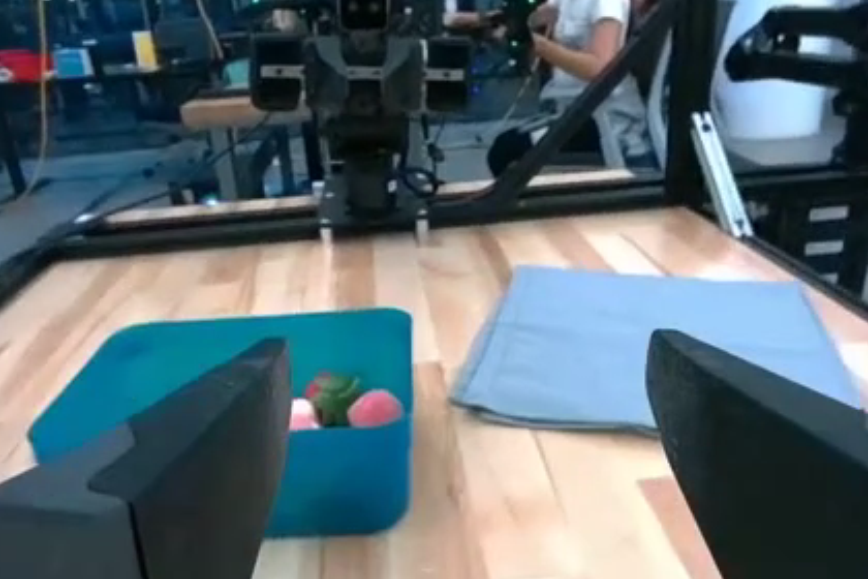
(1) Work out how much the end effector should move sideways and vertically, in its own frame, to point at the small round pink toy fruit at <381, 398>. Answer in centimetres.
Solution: 2.4 to the left, 15.9 down
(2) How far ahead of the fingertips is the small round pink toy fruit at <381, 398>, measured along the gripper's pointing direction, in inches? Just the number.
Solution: 9.4
